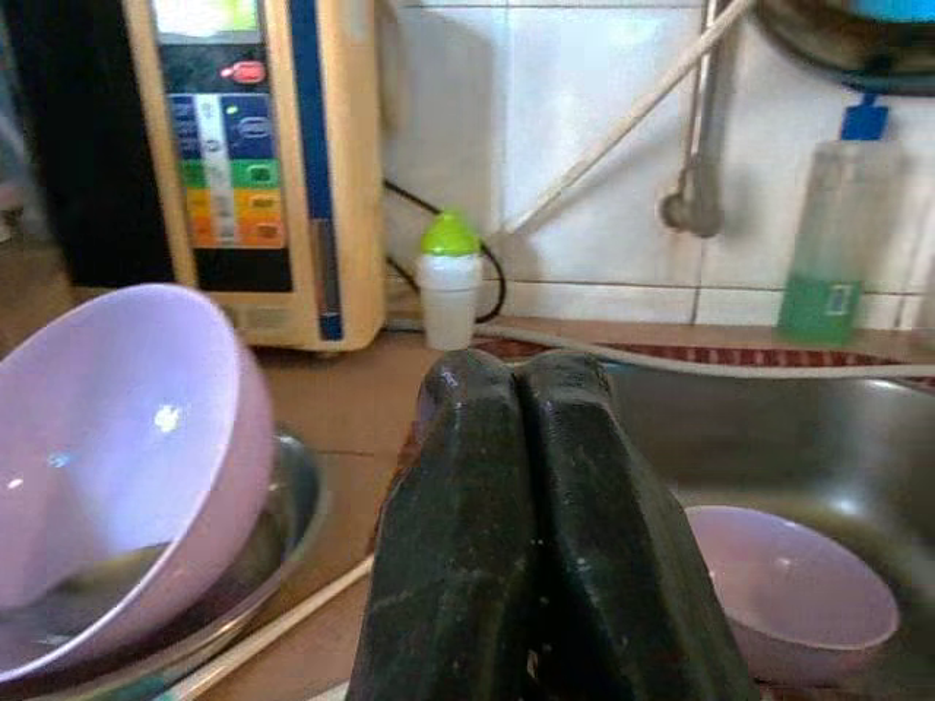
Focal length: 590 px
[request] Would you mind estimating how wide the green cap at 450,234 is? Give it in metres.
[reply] 0.041 metres wide.
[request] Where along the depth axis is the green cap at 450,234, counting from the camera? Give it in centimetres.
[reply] I'd estimate 45.6 centimetres.
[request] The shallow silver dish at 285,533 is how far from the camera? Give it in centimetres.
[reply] It's 24.1 centimetres away.
